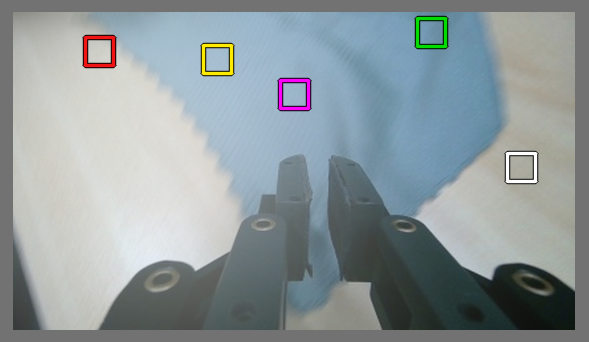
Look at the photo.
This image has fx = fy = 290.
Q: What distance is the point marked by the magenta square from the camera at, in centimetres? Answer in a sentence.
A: The distance between the lens and the point marked by the magenta square is 15.9 centimeters.
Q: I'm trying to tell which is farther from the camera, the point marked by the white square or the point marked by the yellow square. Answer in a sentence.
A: Given the point marked by the white square and the point marked by the yellow square, the farther one from the lens is the point marked by the yellow square.
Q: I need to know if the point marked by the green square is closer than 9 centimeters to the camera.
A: no
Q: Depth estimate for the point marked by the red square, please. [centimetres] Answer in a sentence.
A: The estimated depth of the point marked by the red square from the camera is 17.9 centimeters.
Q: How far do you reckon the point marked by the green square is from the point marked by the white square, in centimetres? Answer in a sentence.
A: Measured in 3D, the distance from the point marked by the green square to the point marked by the white square is 10.0 centimeters.
